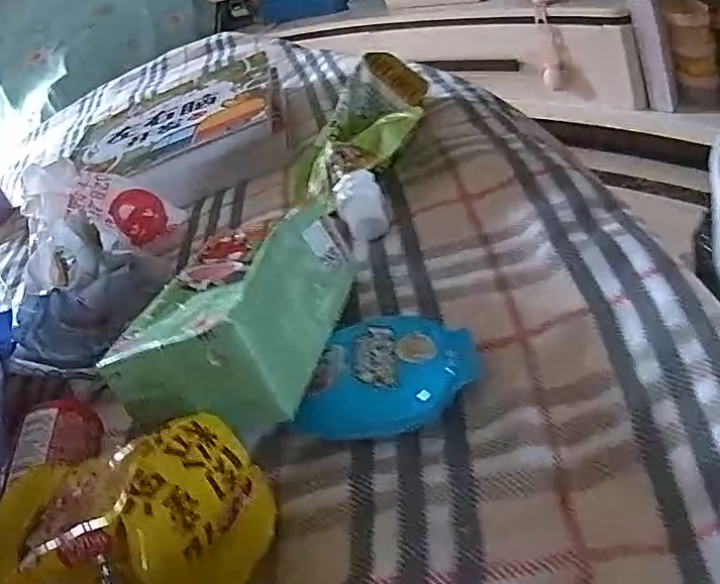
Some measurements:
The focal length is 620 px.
Judge whether the green carton at pixel 235,342 lies more than 180 millimetres away from the camera. Answer in JSON.
Answer: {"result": false}
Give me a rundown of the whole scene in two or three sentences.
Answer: Assorted packaged items lie on a plaid cloth in beige, black, white and red, including a light green box, a blue package, a yellow package with dark lettering and a large printed box. There are also crumpled plastic bags on the left and a green and yellow package with a small white item beside it. Pale drawers are in the background.
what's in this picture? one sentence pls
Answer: A plaid-covered surface with a mix of boxes, colourful packages and plastic bags on its left side, with pale drawers behind it.
As seen in the photo, which lies farther from the camera: the point at pixel 355,134 or the yellow snack wrapper at pixel 153,522? Answer in JSON.
Answer: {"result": "point at pixel 355,134"}
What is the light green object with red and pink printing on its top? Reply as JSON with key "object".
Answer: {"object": "box"}
